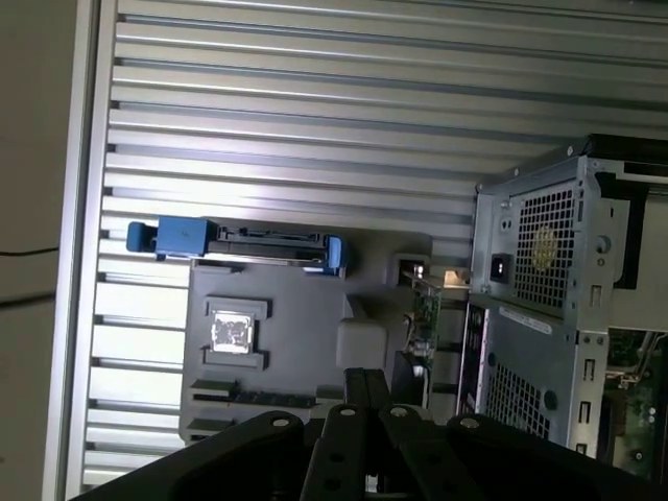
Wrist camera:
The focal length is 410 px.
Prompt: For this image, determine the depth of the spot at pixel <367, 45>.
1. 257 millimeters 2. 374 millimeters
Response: 2

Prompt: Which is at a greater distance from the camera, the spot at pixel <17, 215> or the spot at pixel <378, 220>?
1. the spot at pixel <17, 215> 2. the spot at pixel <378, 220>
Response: 1

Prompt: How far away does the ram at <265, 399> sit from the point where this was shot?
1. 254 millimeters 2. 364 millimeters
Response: 2

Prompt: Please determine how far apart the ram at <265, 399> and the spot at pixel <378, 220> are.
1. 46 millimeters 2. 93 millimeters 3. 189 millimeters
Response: 3

